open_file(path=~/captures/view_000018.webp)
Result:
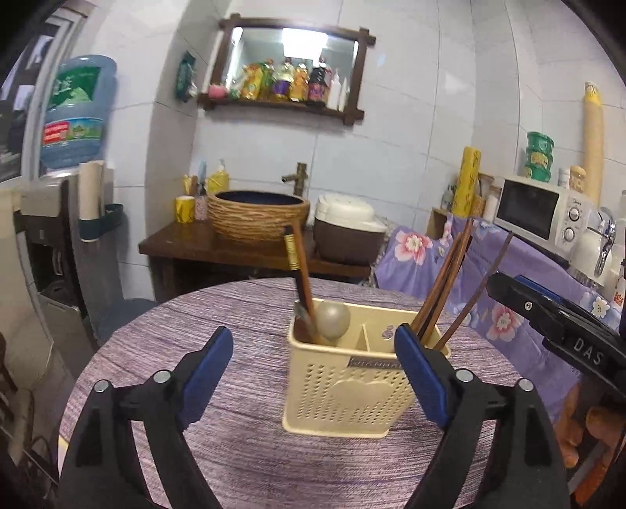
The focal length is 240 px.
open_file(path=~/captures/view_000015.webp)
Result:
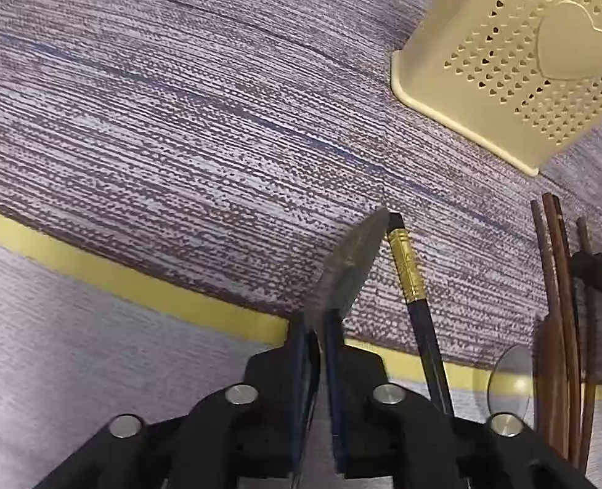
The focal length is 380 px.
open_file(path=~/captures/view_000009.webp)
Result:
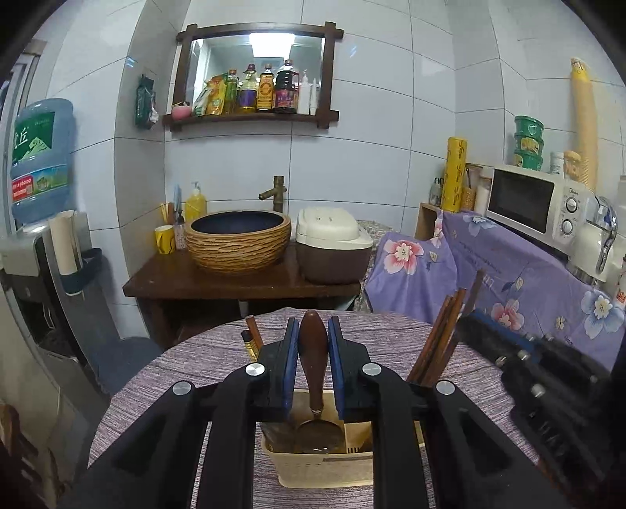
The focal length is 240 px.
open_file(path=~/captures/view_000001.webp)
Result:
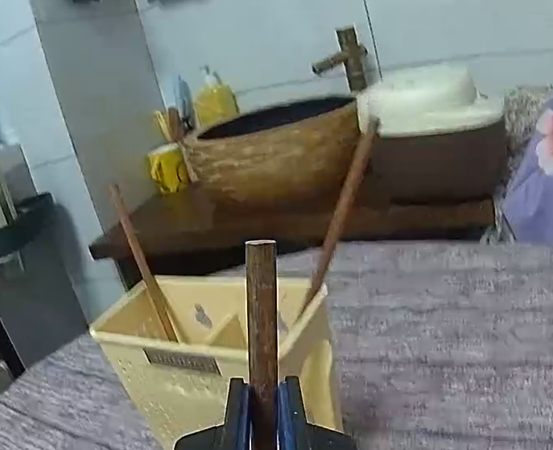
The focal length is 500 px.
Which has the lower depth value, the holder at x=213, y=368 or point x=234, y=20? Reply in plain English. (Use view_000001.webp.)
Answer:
The closer one is the holder at x=213, y=368.
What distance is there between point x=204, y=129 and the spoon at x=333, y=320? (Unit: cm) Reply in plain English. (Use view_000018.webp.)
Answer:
I'd say 110.6 centimetres.
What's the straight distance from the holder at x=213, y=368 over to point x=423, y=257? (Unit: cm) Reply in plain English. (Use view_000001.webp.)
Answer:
Straight line: 40.1 centimetres.
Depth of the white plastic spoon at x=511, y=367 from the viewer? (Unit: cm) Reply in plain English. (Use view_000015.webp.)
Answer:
It's about 15.6 centimetres away.
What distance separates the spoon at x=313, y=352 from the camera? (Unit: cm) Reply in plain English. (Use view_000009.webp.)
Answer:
Around 11.0 centimetres.
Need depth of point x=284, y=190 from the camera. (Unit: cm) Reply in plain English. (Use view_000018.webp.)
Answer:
Somewhere near 108.8 centimetres.
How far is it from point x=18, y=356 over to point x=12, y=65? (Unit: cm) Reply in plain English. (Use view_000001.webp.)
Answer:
That's roughly 63.9 centimetres.
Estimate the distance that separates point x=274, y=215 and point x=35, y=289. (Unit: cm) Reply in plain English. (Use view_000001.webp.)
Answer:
About 58.5 centimetres apart.
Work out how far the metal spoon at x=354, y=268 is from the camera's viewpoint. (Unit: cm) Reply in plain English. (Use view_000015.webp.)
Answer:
14.3 centimetres from the camera.
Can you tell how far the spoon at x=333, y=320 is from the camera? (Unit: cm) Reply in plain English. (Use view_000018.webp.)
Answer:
23.3 centimetres or so.
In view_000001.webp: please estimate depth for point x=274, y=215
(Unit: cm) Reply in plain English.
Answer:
Point x=274, y=215 sits about 86.0 centimetres away.
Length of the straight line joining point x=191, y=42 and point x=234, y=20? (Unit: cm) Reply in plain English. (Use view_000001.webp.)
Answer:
roughly 13.2 centimetres
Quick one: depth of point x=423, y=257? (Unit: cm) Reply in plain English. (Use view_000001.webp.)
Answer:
59.0 centimetres or so.
